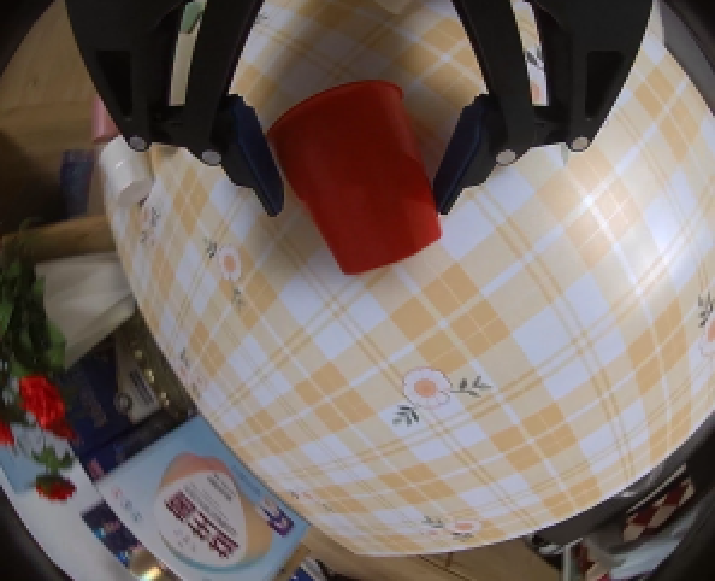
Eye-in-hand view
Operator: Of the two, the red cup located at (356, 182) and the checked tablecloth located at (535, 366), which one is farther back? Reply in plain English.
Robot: Looking at the red cup located at (356, 182) and the checked tablecloth located at (535, 366), the one further back is the checked tablecloth.
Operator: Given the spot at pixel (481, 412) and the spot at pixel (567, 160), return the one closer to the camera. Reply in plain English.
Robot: Comparing how far the spot at pixel (481, 412) and the spot at pixel (567, 160) are from the camera, the nearer is the spot at pixel (567, 160).
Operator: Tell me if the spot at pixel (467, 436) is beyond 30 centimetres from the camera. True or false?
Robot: false
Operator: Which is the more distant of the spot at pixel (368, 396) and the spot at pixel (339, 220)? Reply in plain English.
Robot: When the spot at pixel (368, 396) and the spot at pixel (339, 220) are compared by camera distance, the farther is the spot at pixel (368, 396).
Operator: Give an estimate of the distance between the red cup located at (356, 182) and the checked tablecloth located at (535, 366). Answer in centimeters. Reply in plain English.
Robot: As the crow flies, the red cup located at (356, 182) to the checked tablecloth located at (535, 366) is 13.1 centimetres.
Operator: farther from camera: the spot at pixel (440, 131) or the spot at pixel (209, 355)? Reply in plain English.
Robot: When the spot at pixel (440, 131) and the spot at pixel (209, 355) are compared by camera distance, the farther is the spot at pixel (209, 355).
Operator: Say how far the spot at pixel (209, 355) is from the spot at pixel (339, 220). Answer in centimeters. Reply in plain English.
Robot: From the spot at pixel (209, 355) to the spot at pixel (339, 220) it is 22.5 centimetres.
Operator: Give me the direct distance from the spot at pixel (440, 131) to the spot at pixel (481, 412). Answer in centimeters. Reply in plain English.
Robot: The spot at pixel (481, 412) lies at a distance from the spot at pixel (440, 131) of about 16.0 centimetres.
